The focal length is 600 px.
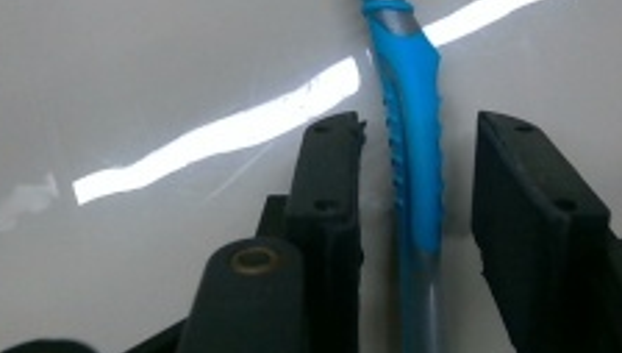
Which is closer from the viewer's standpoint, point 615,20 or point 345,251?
point 345,251

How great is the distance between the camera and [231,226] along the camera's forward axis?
11.8 centimetres

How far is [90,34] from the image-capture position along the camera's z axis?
4.83 inches

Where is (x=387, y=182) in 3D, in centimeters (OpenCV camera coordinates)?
(1.5, 0.1, 11.4)

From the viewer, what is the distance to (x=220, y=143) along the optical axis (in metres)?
0.119

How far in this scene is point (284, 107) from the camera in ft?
0.386

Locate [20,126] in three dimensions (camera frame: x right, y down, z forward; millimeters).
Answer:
(-56, -10, 123)

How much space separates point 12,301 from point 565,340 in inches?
3.92

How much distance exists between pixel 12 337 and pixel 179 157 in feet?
0.148

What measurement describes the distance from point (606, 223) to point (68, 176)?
98mm

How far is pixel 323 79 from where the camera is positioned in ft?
0.384

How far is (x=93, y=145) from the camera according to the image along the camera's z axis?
0.121 metres

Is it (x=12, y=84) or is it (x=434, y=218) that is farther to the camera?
(x=12, y=84)

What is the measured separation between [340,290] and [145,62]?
7.0cm

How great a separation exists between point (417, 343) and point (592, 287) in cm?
3.0

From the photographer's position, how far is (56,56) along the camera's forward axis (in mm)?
123

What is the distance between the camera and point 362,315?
0.114 meters

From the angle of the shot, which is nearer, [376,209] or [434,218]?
[434,218]

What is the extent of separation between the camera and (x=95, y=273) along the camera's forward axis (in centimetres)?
12.0

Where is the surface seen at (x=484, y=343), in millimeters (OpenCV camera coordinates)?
(32, 31, 112)
